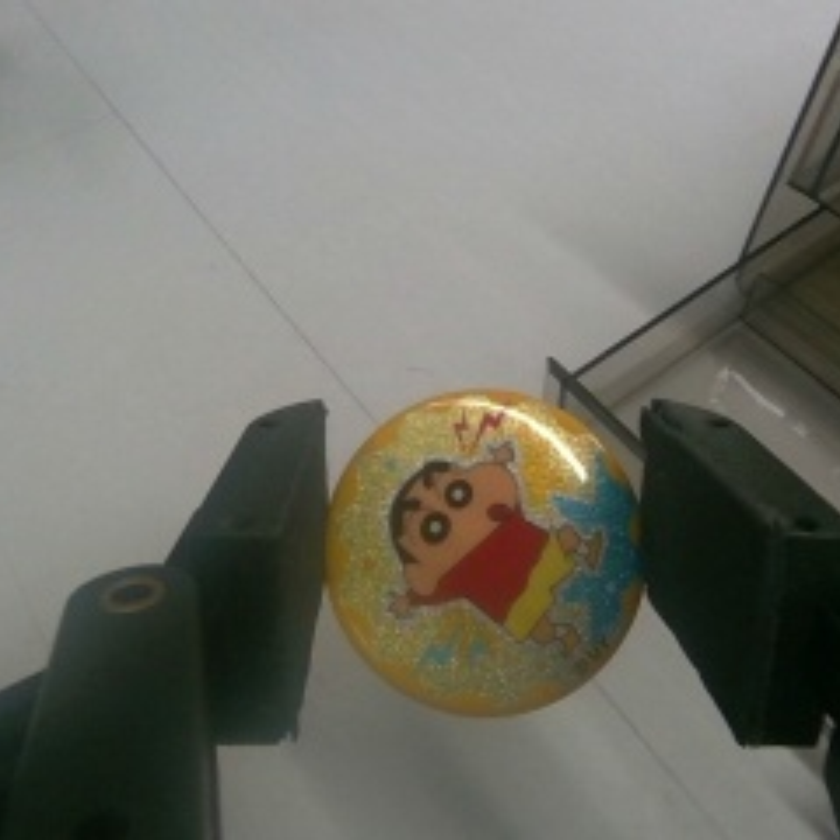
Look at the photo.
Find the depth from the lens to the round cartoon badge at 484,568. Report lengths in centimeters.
9 cm
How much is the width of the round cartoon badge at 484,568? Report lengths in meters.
0.03 m
